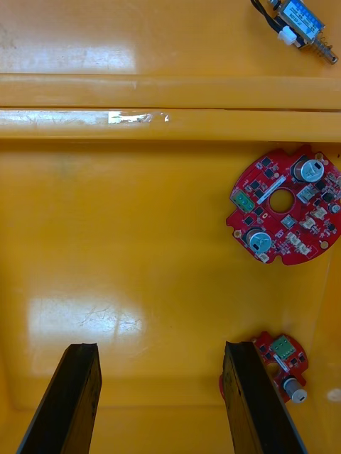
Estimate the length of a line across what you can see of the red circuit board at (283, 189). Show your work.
True size ≈ 8.8 cm
Endpoints: (283, 150), (283, 262)
Size in the image = 262 − 150 = 112 px
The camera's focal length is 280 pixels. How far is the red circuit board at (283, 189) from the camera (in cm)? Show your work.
Depth = focal length × true size / size in the image = 280 × 8.8 / 112 = 22.0 cm
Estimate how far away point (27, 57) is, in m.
0.190
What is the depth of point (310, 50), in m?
0.191
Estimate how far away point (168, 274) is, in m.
0.242
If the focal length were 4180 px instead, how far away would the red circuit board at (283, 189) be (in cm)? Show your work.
Depth = focal length × true size / size in the image = 4180 × 8.8 / 112 = 328.4 cm
